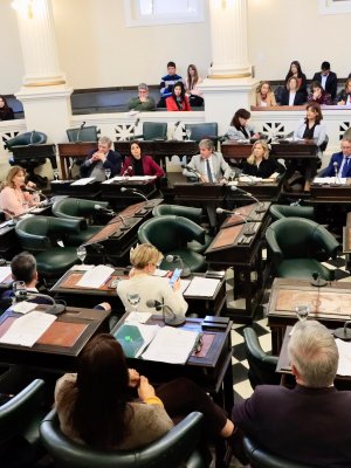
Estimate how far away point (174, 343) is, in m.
3.100
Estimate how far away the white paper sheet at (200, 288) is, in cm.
394.8
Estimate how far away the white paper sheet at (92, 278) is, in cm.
422.7
